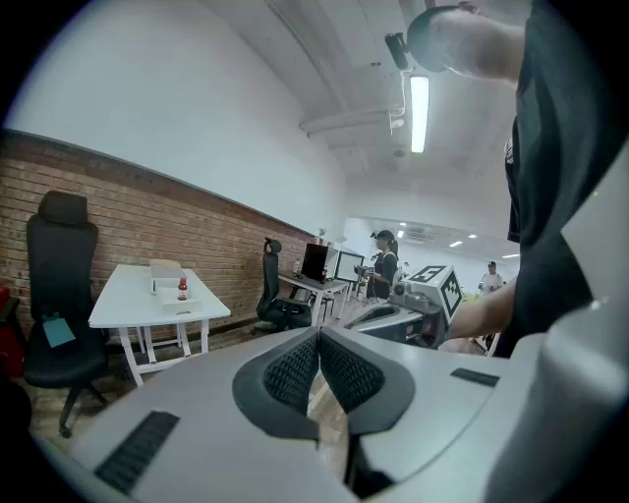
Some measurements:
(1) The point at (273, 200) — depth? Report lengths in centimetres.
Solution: 166.0 cm.
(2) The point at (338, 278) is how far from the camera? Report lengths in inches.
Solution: 91.5 in.
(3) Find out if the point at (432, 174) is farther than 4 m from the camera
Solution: No.
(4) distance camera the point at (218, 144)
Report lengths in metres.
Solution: 0.966 m.
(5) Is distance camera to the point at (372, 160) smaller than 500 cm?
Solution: Yes.
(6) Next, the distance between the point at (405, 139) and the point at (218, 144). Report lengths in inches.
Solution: 101.0 in.
